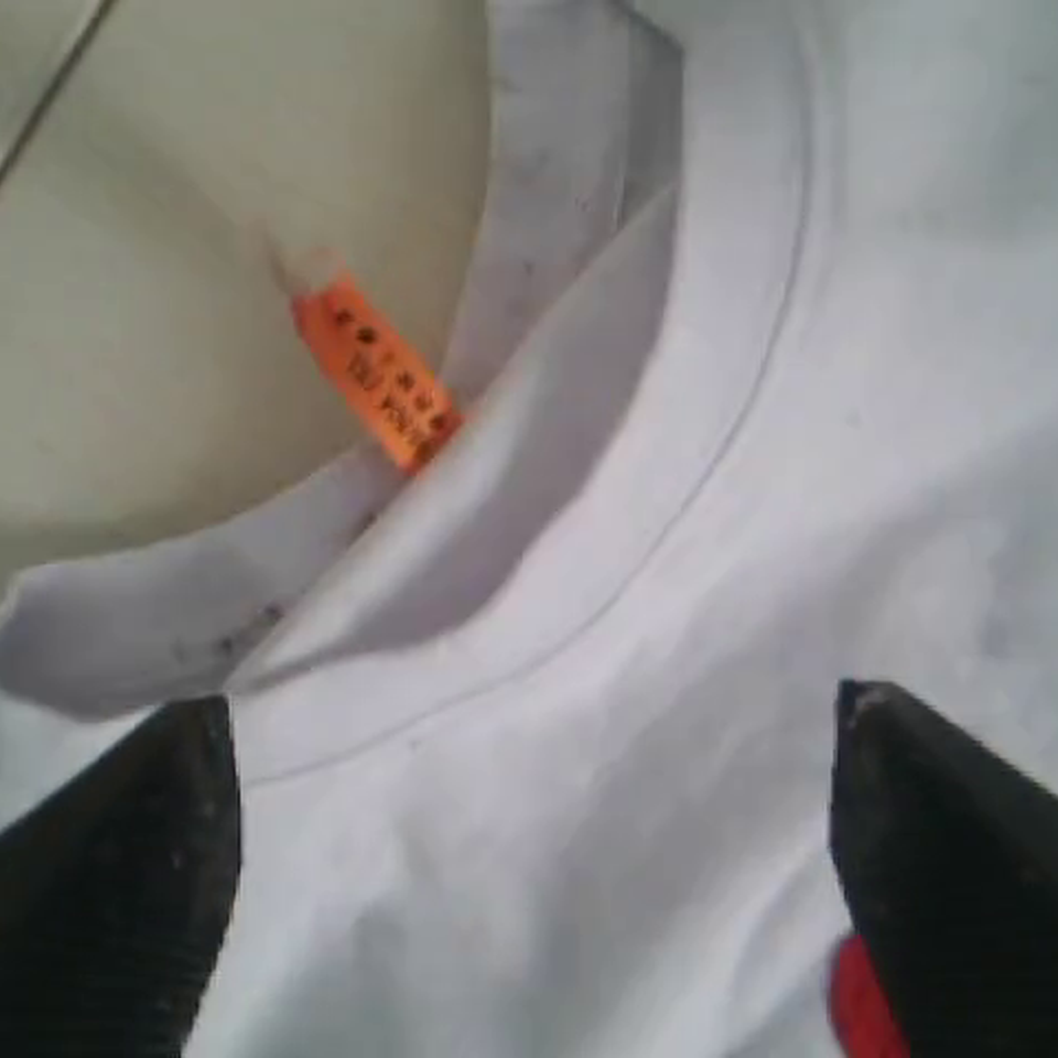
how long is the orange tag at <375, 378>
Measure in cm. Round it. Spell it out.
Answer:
three centimetres
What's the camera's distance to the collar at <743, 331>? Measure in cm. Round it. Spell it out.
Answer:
nineteen centimetres
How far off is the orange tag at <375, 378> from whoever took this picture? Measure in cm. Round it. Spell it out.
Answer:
eighteen centimetres
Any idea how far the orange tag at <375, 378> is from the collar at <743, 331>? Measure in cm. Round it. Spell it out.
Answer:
six centimetres
